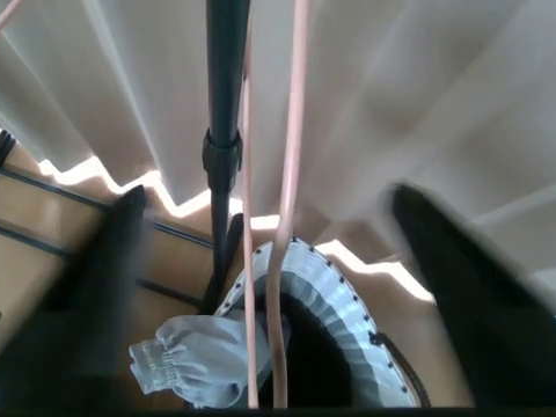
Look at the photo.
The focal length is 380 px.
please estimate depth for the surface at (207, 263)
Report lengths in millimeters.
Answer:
1032
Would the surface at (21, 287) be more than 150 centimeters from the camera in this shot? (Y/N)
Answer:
N
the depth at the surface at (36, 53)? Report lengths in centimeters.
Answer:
57.9
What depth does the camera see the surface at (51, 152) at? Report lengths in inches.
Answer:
36.6
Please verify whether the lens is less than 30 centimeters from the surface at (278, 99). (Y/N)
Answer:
N
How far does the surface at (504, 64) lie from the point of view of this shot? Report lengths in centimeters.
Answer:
39.6
